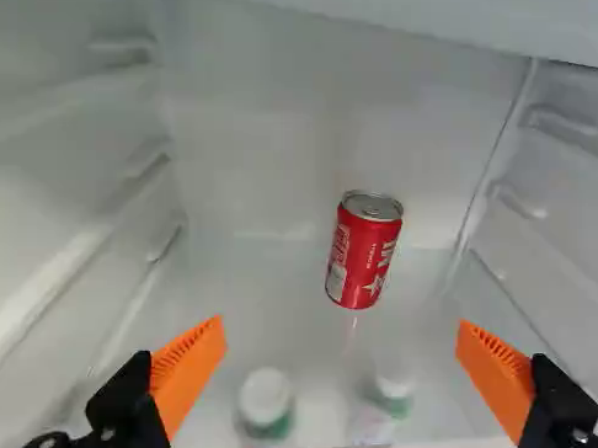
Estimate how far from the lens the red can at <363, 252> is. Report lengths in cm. 24.7 cm.
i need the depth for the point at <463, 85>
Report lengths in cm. 31.3 cm.
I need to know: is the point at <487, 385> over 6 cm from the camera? Yes.
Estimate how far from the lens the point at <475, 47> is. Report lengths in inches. 11.7 in.
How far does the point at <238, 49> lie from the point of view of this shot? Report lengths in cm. 30.7 cm.
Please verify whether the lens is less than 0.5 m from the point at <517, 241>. Yes.
